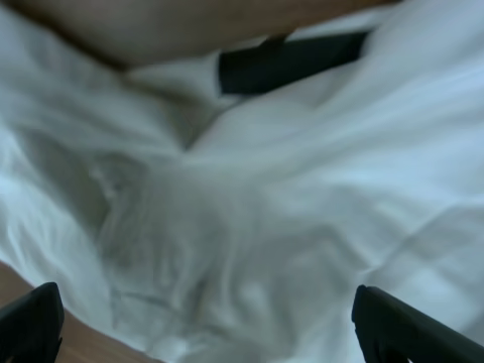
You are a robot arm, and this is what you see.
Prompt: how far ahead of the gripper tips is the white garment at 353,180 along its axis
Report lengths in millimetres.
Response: That'd be 58 millimetres.

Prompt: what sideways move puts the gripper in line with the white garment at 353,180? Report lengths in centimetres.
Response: 6.0 centimetres right to line up with the white garment at 353,180.

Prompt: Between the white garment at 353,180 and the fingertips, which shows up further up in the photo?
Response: The white garment at 353,180 is further up in the photo.

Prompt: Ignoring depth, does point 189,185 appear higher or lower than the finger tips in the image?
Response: In the image, point 189,185 appears higher than the finger tips.

